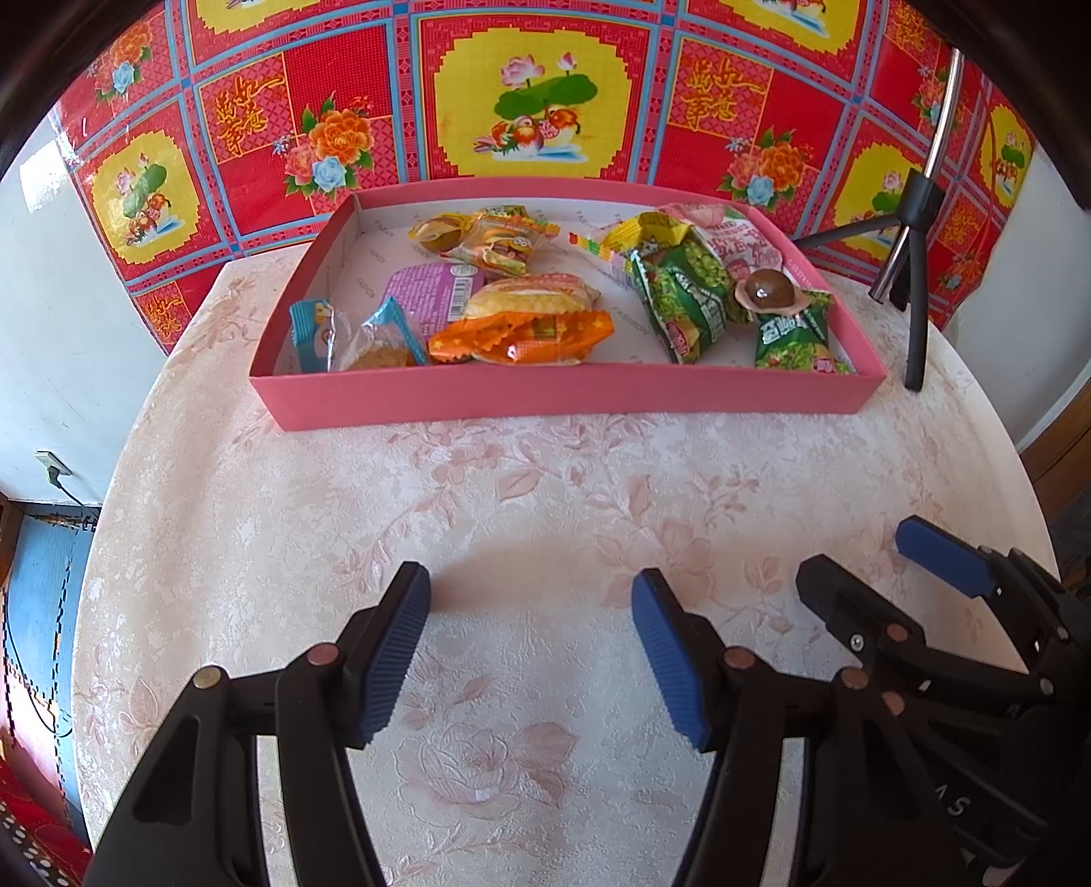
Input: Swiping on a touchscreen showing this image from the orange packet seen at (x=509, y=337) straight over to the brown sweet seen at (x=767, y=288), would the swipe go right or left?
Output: right
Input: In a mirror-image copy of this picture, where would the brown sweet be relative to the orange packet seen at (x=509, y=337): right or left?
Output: left
